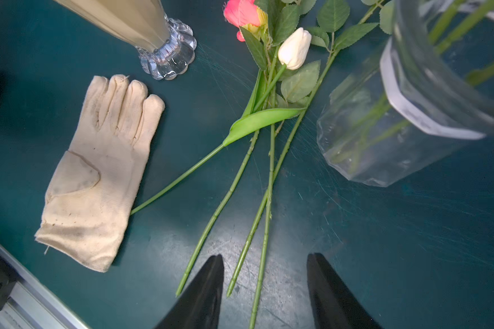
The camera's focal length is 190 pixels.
Prompt: Should the TCP slide left or right to align with the beige glove located at (101, 176)?
Response: left

Prompt: What distance along the pointing axis separates the jaws from the beige glove located at (101, 176)?
Response: about 17.5 cm

